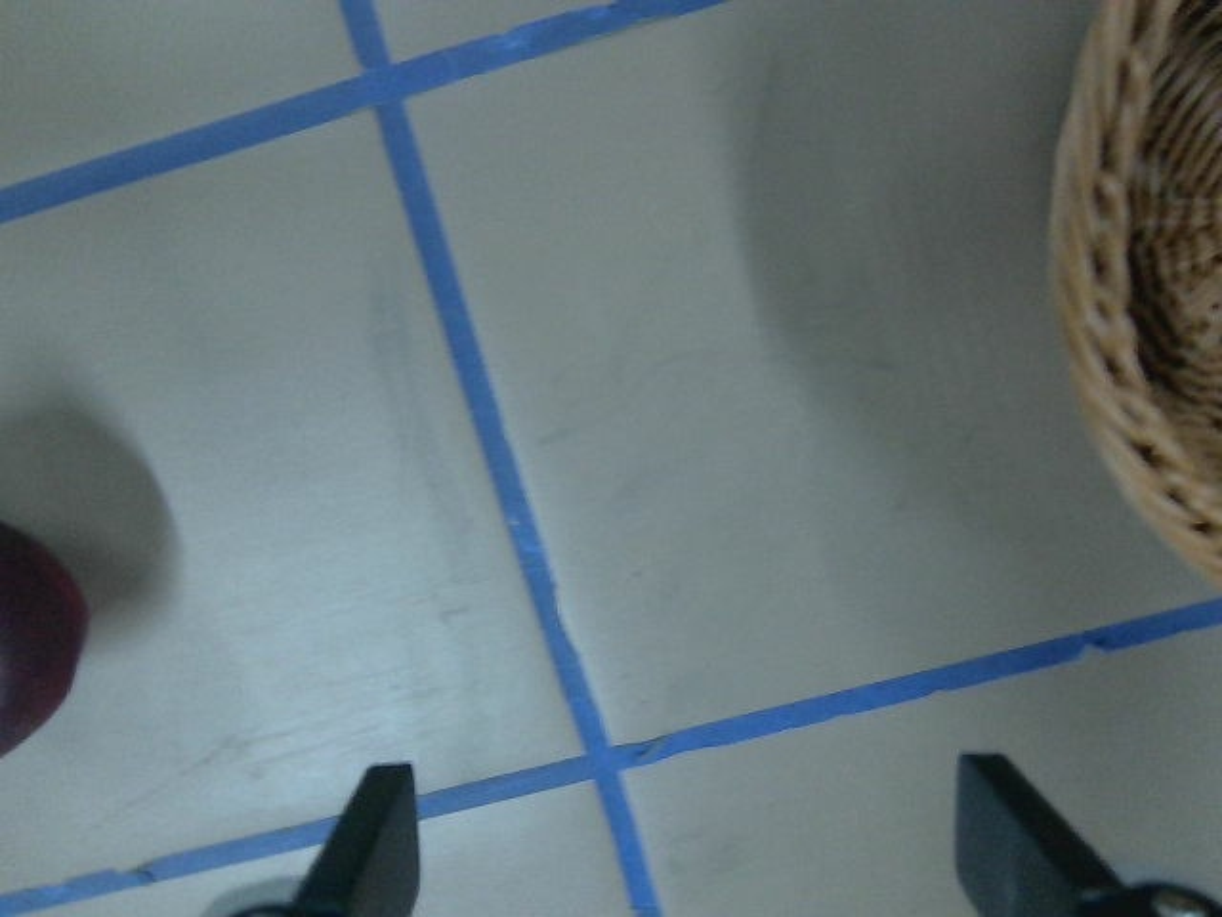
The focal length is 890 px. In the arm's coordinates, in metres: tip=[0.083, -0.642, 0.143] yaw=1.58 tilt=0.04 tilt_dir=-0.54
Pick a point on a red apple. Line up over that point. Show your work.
Red apple: at (44, 616)
Spot straight below the gripper: (660, 566)
Gap right in the image ≈ -0.197 m
Gap up in the image ≈ -0.006 m
Image right, in the arm's axes = (cos(yaw), sin(yaw)) = (cos(1.58), sin(1.58)) = (-0.009, 1.000)
Image up, in the arm's axes = (-sin(yaw), cos(yaw)) = (-1.000, -0.009)
Move = gap right · image right + gap up · image up = -0.197 · (-0.009, 1.000) + (-0.006) · (-1.000, -0.009) = (0.008, -0.197) m
New position = tip + move = (0.083, -0.642) + (0.008, -0.197) = (0.091, -0.839) m
Length of the move = √(0.008² + (-0.197)²) = 0.197 m
Already lined up (within 0.02 m)? 0.197 ≥ 0.02, so no
